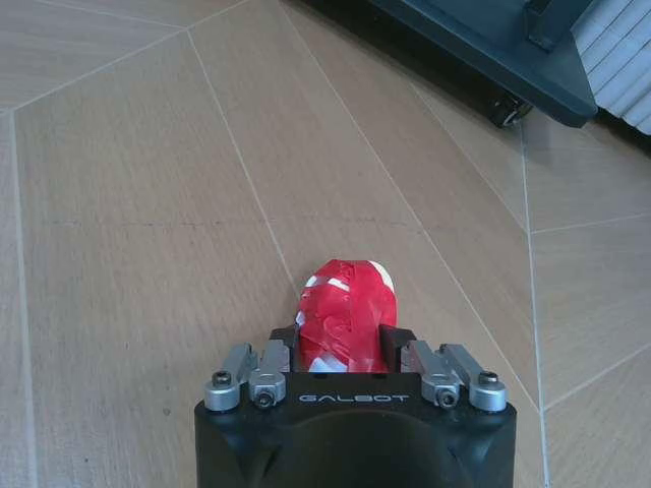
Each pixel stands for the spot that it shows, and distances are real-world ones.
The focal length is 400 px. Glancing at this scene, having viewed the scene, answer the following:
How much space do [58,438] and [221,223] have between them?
0.145m

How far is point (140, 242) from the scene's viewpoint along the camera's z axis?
233mm

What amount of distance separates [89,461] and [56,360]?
4.7 centimetres

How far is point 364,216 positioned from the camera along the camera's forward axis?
1.071 feet

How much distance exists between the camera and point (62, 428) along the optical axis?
0.547 feet

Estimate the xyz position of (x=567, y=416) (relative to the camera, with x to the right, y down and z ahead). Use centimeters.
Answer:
(17.8, 12.2, 28.4)

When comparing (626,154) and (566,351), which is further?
(626,154)

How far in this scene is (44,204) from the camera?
222 millimetres

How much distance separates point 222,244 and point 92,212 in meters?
0.077

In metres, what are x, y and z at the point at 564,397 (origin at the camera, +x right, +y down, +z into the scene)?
(0.181, 0.112, 0.294)

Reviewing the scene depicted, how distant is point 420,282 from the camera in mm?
306

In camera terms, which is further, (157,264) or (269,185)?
(269,185)

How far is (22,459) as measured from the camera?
0.514 ft

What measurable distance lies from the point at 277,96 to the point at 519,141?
14.15 inches

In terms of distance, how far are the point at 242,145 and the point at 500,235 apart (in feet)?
0.855

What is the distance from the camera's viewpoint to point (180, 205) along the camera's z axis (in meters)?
0.259

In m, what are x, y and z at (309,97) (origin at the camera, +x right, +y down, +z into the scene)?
(-0.011, -0.152, 0.402)

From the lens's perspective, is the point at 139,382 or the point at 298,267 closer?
the point at 139,382

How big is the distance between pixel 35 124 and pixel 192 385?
0.647ft

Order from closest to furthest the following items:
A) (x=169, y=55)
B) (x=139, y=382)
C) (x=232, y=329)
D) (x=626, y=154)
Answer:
(x=139, y=382)
(x=232, y=329)
(x=169, y=55)
(x=626, y=154)

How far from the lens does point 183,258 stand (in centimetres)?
23.7

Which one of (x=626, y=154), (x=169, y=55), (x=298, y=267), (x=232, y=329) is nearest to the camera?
(x=232, y=329)

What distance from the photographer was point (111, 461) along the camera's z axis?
0.548ft
